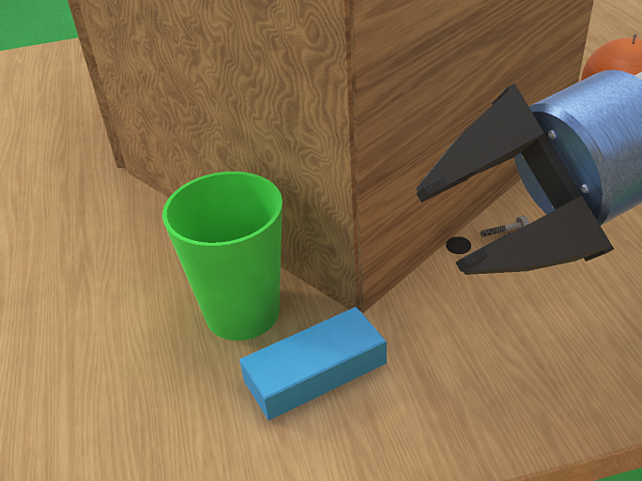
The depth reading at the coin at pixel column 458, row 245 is 624 millimetres.
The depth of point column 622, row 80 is 396 millimetres.
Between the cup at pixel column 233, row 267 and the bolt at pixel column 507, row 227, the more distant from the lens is the bolt.
